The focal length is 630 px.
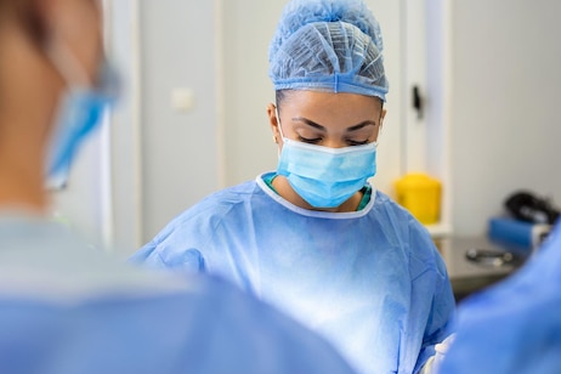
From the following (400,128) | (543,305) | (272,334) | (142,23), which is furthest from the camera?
(400,128)

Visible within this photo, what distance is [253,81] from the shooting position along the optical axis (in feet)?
7.89

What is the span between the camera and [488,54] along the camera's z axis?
2.74 meters

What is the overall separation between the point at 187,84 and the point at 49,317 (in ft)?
6.73

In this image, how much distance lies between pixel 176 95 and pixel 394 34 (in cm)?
97

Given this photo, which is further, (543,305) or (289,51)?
(289,51)

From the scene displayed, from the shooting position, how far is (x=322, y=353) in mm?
393

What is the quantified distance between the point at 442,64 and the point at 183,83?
43.5 inches

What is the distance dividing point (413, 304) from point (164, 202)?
1377 mm

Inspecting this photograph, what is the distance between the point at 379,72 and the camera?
1.19 meters

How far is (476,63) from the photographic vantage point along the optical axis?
272cm

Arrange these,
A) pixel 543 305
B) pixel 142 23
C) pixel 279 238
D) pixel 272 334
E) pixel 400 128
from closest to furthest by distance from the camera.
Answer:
pixel 272 334, pixel 543 305, pixel 279 238, pixel 142 23, pixel 400 128

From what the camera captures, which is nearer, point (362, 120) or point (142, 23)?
point (362, 120)

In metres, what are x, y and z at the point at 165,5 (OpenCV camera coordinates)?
(-0.41, -0.65, 2.28)

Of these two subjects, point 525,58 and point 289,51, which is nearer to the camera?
point 289,51

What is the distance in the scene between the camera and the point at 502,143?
9.20ft

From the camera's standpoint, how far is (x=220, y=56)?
7.60 feet

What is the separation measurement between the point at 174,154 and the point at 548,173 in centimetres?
173

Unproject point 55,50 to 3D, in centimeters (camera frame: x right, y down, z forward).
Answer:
(-14, -9, 40)

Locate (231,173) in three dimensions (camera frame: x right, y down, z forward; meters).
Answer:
(-0.19, -0.05, 2.40)

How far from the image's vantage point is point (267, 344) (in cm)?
37

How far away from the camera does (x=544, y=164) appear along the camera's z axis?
288 centimetres

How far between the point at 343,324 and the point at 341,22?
56 centimetres
